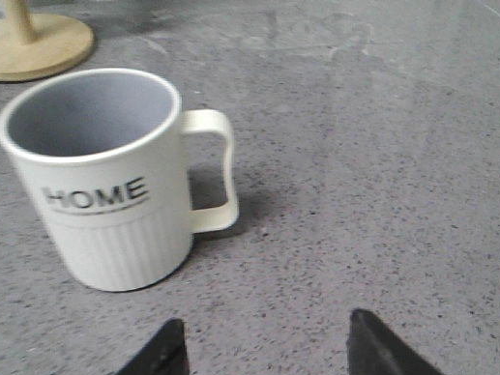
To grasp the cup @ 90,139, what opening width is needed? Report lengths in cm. Looks like 10.0cm.
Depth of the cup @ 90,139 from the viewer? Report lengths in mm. I'd say 263mm.
